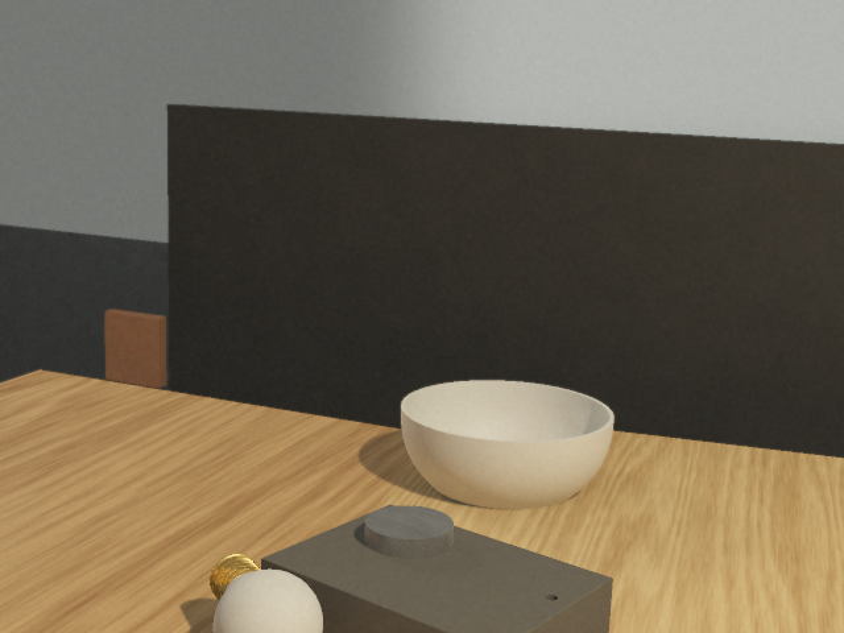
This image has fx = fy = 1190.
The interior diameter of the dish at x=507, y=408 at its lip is 13.9 cm.
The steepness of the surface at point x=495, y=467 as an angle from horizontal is 80°.
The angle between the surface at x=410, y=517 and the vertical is 90°.
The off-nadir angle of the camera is 78°.
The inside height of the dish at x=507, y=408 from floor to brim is 5.0 cm.
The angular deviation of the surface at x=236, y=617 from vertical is 29°.
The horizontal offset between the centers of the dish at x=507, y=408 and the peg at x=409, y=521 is 19.1 cm.
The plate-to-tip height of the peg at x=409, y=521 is 1.1 cm.
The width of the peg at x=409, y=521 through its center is 4.8 cm.
